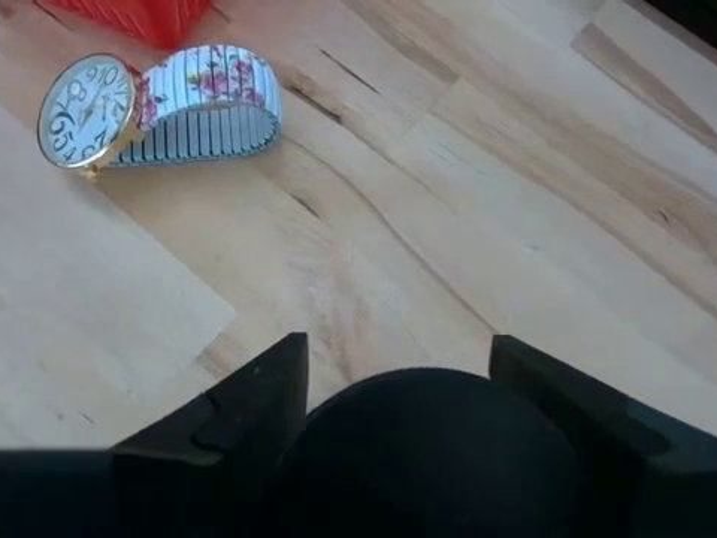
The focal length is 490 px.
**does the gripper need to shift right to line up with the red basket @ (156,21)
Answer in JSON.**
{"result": false}

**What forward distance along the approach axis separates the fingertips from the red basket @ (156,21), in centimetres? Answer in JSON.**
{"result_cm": 9.8}

